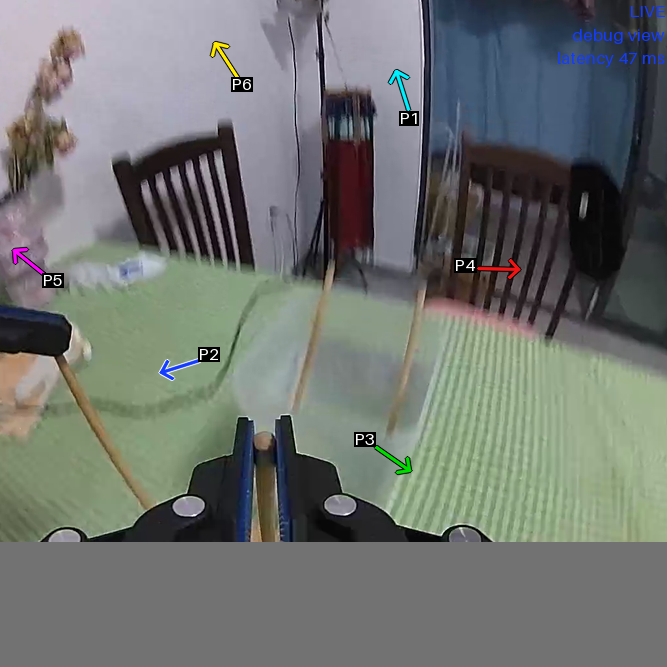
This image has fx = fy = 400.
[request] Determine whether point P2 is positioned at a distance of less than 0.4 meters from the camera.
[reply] No.
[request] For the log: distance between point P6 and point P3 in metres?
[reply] 1.393 meters.
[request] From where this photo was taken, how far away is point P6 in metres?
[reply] 1.210 meters.
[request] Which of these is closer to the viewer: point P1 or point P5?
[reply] Point P5.
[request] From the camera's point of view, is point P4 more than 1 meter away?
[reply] Yes.
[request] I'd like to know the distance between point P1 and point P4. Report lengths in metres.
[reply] 1.331 meters.
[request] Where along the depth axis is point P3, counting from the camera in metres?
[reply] 0.394 meters.
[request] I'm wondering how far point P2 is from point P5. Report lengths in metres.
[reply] 0.398 meters.
